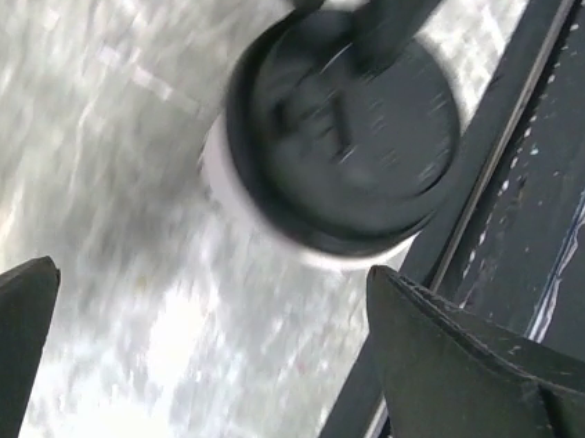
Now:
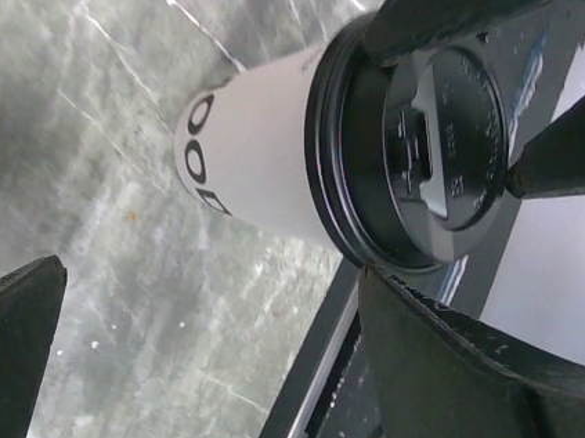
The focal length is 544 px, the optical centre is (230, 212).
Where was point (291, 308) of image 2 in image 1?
[319, 363]
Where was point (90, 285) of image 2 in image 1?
[108, 339]
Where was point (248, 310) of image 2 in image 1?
[269, 364]
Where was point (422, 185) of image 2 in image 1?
moved
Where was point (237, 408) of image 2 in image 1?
out of view
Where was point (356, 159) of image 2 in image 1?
moved
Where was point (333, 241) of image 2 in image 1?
moved
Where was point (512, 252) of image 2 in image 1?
out of view
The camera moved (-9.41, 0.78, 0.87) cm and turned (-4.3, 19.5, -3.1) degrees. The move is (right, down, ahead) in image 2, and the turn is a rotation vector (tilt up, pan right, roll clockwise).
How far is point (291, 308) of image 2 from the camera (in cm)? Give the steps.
Match in image 1: (319, 363)
Lens distortion: small
Corrected for the turn = (319, 363) rotated by (4.3, -19.5, 3.1) degrees = (125, 320)
Disparity in x = 125 − 291 = -166 px
Pixels from centre = 125 − 230 = -105 px
Depth = (focal length × move right − pixels from centre × move ahead) ÷ disparity = (544 × (-9.41) − (-105) × 0.87) ÷ (-166) = (-5119.04 − (-91.35)) ÷ (-166) = -5027.69 ÷ (-166) = 30.3 cm
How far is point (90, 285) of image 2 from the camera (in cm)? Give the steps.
Match in image 1: (108, 339)
Lens distortion: small
Corrected for the turn = (108, 339) rotated by (4.3, -19.5, 3.1) degrees = (-115, 299)
Disparity in x = -115 − 90 = -205 px
Pixels from centre = -115 − 230 = -345 px
Depth = (focal length × move right − pixels from centre × move ahead) ÷ disparity = (544 × (-9.41) − (-345) × 0.87) ÷ (-205) = (-5119.04 − (-300.15)) ÷ (-205) = -4818.89 ÷ (-205) = 23.5 cm
